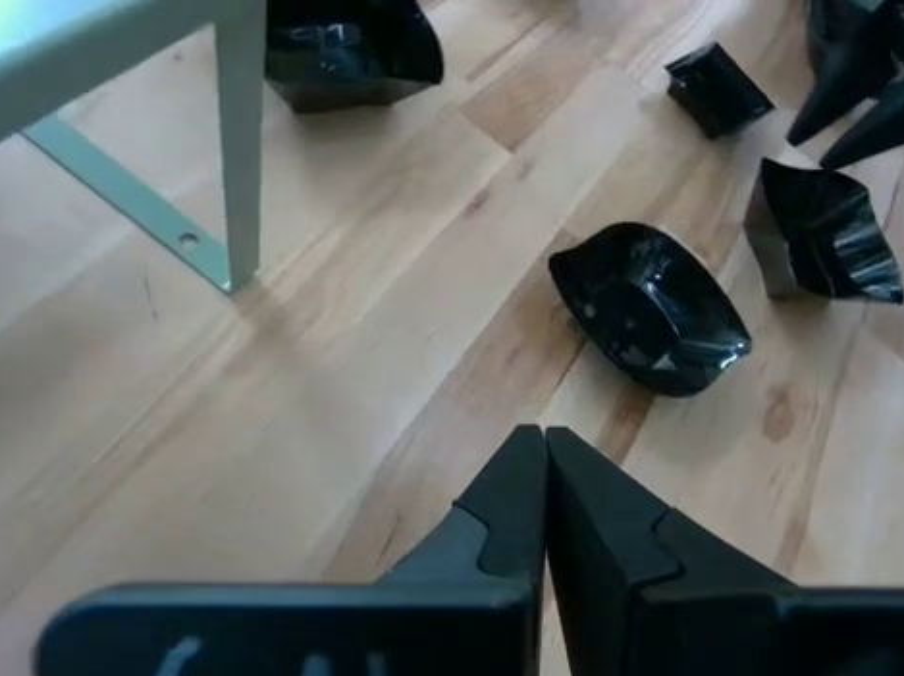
The real-world width of the rounded plate at (648, 314) is close to 3.5 in.
Measured from the camera, the rounded plate at (648, 314) is 11.6 in away.
